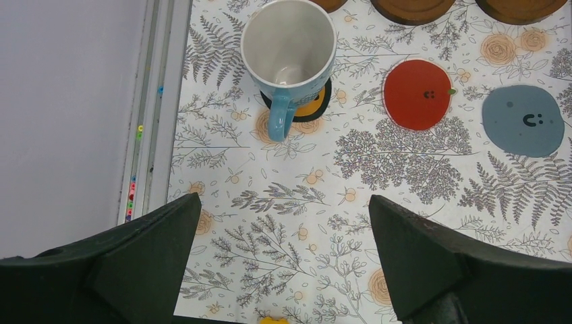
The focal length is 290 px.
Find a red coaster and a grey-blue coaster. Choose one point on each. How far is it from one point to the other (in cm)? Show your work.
Red coaster: at (417, 91), depth: about 33.8 cm
Grey-blue coaster: at (523, 121), depth: about 32.6 cm
Difference in the image plane: about 12.1 cm
Depth difference = 33.8 - 32.6 = 1.2 cm
Distance = sqrt(difference in the image plane^2 + depth difference^2) = sqrt(12.1^2 + 1.2^2) = 12.2 cm
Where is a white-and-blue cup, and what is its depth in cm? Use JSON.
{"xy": [289, 40], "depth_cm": 30.6}
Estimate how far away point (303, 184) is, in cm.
33.5
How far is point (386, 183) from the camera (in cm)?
32.8
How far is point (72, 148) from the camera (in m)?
0.314
